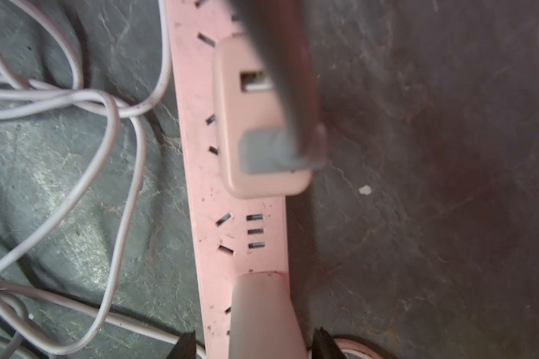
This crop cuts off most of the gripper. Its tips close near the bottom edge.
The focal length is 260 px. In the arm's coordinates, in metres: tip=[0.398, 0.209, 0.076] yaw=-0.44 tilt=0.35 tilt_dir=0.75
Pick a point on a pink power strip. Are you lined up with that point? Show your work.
Pink power strip: at (237, 227)
Where the gripper would land: (251, 351)
Offset right in the picture ≈ -0.002 m
Offset up in the picture ≈ 0.035 m
Picture right, in the arm's axes = (cos(yaw), sin(yaw)) = (cos(-0.44), sin(-0.44)) = (0.905, -0.426)
Picture up, in the arm's axes = (-sin(yaw), cos(yaw)) = (0.426, 0.905)
Move = offset right × picture right + offset up × picture up = -0.002 × (0.905, -0.426) + 0.035 × (0.426, 0.905) = (0.013, 0.033) m
Goal = tip + move = (0.398, 0.209) + (0.013, 0.033) = (0.411, 0.242) m
Distance to move = √(0.013² + 0.033²) = 0.035 m
Lined up (within 0.02 m)? 0.035 ≥ 0.02, so no
